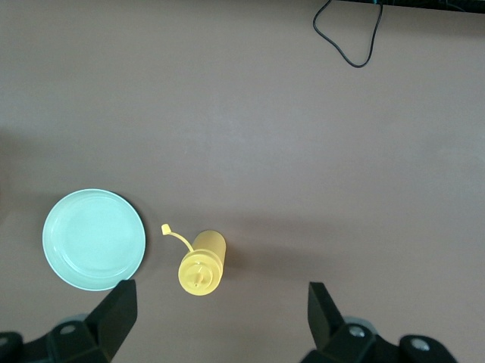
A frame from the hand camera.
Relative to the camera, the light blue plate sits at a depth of 575 mm.
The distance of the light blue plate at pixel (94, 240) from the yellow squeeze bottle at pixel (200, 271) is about 286 mm.
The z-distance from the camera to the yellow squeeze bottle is 412 mm.
